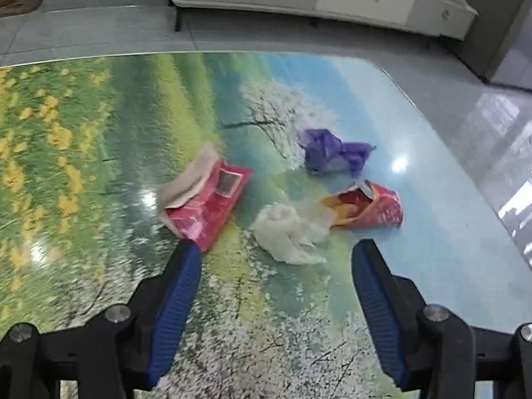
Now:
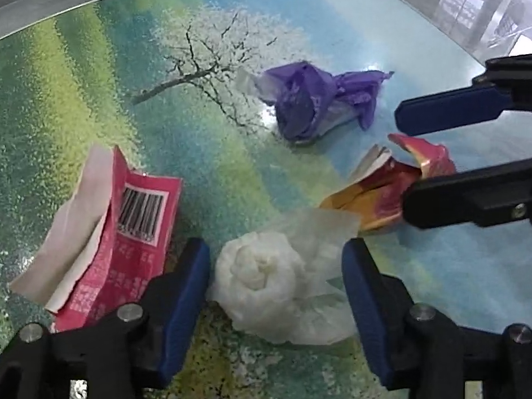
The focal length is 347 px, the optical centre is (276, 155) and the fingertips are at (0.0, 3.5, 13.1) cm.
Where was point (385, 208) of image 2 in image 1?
[351, 215]
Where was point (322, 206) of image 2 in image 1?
[316, 204]
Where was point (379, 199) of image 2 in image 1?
[350, 209]
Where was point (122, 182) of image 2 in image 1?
[221, 163]
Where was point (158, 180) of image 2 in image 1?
[237, 168]
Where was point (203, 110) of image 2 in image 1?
[264, 143]
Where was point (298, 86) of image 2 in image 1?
[320, 141]
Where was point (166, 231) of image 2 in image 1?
[236, 192]
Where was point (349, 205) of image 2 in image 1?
[333, 207]
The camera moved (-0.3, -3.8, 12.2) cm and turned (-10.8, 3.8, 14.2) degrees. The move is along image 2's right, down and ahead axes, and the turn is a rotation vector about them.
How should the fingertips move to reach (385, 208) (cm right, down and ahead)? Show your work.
In image 1: (351, 215)
Lens distortion: small
With the camera's turn undone = (351, 215) rotated by (10.8, -3.8, -14.2) degrees = (331, 132)
Shift in y = 132 - 208 = -76 px
Pixels from centre = 132 - 155 = -23 px
Depth = (focal length × move down - pixels from centre × move ahead) / shift = (347 × (-3.8) - (-23) × 12.2) / (-76) = (-1318.6 - (-280.6)) / (-76) = -1038 / (-76) = 13.7 cm
Right of the camera ≈ 4.5 cm
Down from the camera ≈ 2.2 cm
Offset = (right, down, depth) - fingertips = (4.5, 2.2, 13.7) - (0.0, 3.5, 13.1) = (4.5, -1.3, 0.6) cm
Between the fingers? maybe
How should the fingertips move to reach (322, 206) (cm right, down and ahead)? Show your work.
In image 1: (316, 204)
Lens distortion: small
With the camera's turn undone = (316, 204) rotated by (10.8, -3.8, -14.2) degrees = (295, 130)
Shift in y = 130 - 206 = -76 px
Pixels from centre = 130 - 155 = -25 px
Depth = (focal length × move down - pixels from centre × move ahead) / shift = (347 × (-3.8) - (-25) × 12.2) / (-76) = (-1318.6 - (-305)) / (-76) = -1013.6 / (-76) = 13.3 cm
Right of the camera = (x - centre x) × depth / focal length = (322 - 276) × 13.3 / 347 = 1.8 cm
Down from the camera = (y - centre y) × depth / focal length = (206 - 155) × 13.3 / 347 = 2.0 cm
Offset = (right, down, depth) - fingertips = (1.8, 2.0, 13.3) - (0.0, 3.5, 13.1) = (1.8, -1.5, 0.2) cm
Between the fingers? maybe
